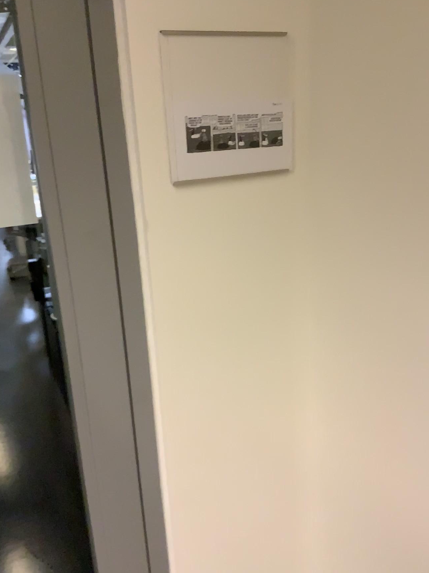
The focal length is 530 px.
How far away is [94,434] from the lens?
2.94ft

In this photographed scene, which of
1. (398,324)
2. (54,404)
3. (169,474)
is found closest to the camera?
(398,324)

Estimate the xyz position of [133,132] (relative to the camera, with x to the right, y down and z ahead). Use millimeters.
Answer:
(-119, -227, 785)

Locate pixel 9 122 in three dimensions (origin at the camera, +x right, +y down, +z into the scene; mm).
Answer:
(-296, -236, 766)

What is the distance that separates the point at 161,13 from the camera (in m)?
0.74

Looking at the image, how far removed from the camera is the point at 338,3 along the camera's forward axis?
2.53 feet

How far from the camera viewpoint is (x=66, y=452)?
8.72ft

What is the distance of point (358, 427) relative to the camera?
922 mm

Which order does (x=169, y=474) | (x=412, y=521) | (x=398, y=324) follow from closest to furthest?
(x=398, y=324) → (x=412, y=521) → (x=169, y=474)

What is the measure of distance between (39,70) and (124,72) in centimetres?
12

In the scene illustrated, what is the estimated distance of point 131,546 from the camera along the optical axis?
3.24ft

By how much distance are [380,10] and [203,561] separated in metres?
0.99

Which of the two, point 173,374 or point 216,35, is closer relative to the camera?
point 216,35

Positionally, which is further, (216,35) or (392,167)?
(216,35)

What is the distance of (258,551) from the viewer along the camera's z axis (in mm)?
1110

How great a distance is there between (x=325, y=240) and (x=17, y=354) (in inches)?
133

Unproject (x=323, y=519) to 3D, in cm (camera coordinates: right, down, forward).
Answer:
(22, 46, 108)

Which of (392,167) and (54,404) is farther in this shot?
(54,404)

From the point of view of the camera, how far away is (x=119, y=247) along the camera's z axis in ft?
2.73

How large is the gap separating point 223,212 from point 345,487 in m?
0.55

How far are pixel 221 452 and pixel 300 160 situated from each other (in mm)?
546

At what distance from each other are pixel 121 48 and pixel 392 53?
0.37 metres

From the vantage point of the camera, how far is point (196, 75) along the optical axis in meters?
0.79
